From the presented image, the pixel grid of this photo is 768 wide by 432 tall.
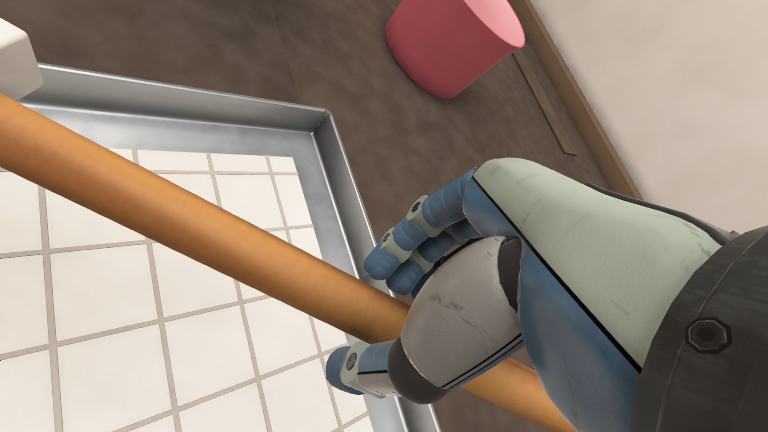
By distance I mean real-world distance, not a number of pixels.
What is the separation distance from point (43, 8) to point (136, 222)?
40.1cm

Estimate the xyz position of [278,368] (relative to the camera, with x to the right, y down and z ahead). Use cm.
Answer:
(-9.8, 14.2, 32.9)

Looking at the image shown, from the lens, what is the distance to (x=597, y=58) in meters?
1.374

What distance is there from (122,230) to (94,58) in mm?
197

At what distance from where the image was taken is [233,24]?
497 mm

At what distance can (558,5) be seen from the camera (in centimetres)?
147.5

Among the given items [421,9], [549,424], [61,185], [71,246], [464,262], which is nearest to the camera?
[464,262]

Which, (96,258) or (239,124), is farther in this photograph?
(239,124)

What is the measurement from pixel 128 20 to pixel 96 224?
0.260 meters

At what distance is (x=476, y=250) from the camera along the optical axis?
79 mm

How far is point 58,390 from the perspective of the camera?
0.783 ft

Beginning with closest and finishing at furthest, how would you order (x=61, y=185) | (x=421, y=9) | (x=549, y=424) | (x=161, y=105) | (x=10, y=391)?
(x=61, y=185)
(x=549, y=424)
(x=10, y=391)
(x=161, y=105)
(x=421, y=9)

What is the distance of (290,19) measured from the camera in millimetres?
591

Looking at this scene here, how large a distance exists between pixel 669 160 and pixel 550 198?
4.915 feet

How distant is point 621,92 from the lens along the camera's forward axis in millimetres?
1318

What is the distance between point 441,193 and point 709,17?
155.9 centimetres

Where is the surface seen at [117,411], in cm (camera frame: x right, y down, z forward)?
(-19.0, 14.0, 25.2)

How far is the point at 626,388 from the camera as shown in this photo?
4.7 centimetres

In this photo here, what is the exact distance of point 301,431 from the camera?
1.043 feet

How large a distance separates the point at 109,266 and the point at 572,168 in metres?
1.197

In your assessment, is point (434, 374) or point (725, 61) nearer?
point (434, 374)

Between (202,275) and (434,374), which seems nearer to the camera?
(434,374)

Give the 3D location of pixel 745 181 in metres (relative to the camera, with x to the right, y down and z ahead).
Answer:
(1.109, -0.106, 1.084)
